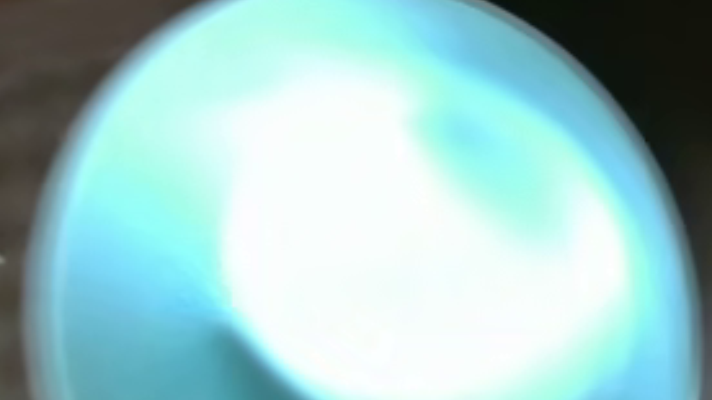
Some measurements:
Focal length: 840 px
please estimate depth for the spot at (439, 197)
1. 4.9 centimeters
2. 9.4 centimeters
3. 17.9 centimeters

3. 17.9 centimeters

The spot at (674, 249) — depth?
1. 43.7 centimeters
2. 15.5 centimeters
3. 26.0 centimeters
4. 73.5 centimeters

2. 15.5 centimeters

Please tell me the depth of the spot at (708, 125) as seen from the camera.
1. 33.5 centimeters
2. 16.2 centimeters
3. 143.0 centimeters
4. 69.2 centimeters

2. 16.2 centimeters

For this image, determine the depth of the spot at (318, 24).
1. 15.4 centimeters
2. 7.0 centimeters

1. 15.4 centimeters

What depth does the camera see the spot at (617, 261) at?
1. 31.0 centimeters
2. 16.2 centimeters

2. 16.2 centimeters

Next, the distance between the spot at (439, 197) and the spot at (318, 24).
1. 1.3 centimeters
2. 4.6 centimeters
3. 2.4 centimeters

2. 4.6 centimeters

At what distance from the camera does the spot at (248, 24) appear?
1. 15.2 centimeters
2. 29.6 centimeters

1. 15.2 centimeters

